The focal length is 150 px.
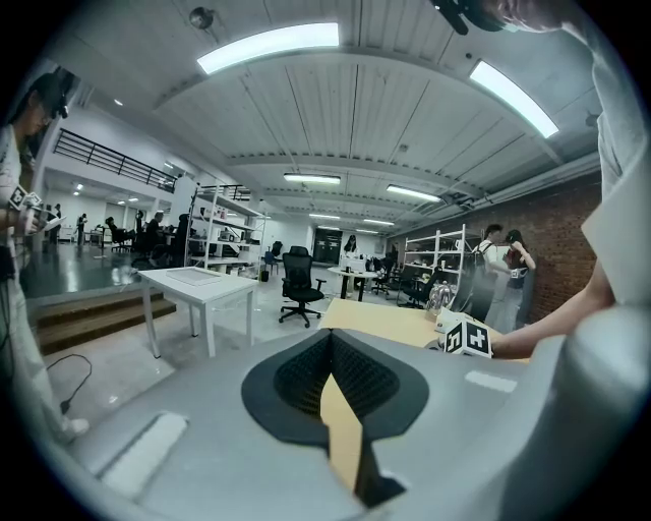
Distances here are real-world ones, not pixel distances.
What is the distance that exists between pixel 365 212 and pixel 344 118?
3409 millimetres

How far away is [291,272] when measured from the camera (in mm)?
2374

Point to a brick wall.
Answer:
(560, 239)

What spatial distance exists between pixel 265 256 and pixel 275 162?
132.67 inches

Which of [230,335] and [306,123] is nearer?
[230,335]

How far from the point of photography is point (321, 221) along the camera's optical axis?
5199 mm

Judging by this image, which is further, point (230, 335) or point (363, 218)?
point (363, 218)

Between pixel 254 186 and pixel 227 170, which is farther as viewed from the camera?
pixel 254 186

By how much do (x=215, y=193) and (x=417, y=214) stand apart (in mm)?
5181

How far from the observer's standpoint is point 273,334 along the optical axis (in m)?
1.729

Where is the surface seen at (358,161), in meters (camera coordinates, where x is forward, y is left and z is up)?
(2.566, -0.592, 1.763)

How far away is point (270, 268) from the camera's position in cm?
555.0

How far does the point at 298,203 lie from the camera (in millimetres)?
4872

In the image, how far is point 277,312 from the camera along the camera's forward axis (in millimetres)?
2367

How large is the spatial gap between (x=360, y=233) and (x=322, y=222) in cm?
140.8

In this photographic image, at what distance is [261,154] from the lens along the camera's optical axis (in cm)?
265.9

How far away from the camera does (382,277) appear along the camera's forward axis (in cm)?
446.8

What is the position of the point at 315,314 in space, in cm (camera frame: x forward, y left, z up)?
(248.0, 18.5, -100.3)

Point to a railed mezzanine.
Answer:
[107, 157]
